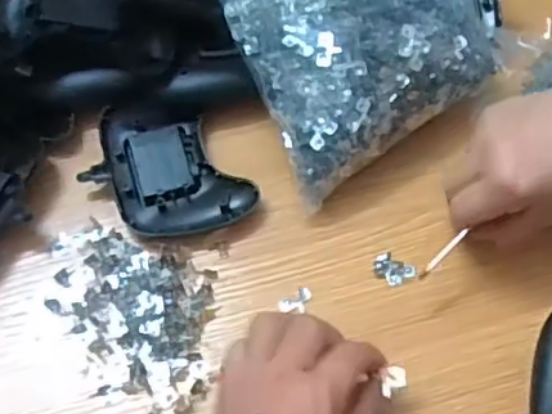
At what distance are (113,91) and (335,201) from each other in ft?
0.584

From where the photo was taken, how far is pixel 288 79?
479 millimetres

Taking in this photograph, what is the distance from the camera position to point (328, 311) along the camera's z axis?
0.484 meters

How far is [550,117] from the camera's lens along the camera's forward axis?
40.6 cm

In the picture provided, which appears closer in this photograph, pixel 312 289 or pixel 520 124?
pixel 520 124

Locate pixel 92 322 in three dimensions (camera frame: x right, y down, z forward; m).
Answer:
(-0.116, 0.073, 0.486)

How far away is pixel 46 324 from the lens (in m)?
0.490

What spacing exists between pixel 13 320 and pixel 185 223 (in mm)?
123

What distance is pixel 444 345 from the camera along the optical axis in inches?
18.51

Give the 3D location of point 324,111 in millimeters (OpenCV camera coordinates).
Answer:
(32, -62, 474)

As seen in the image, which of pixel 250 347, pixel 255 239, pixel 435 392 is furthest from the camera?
pixel 255 239

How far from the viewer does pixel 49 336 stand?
48.7cm

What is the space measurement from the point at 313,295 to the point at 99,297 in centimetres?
13.8

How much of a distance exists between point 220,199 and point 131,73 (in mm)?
115

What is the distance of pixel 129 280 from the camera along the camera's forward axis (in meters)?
0.495

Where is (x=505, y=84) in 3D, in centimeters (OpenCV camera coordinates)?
(17.3, -9.3, 53.7)

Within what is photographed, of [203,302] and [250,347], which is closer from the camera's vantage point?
[250,347]

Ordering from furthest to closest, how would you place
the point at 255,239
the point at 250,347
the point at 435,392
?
the point at 255,239, the point at 435,392, the point at 250,347

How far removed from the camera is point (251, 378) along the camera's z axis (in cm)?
38.8

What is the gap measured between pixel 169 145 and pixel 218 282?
0.107 meters

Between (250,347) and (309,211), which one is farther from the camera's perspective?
(309,211)

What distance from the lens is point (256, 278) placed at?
498 mm

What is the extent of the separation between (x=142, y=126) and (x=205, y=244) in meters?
0.103
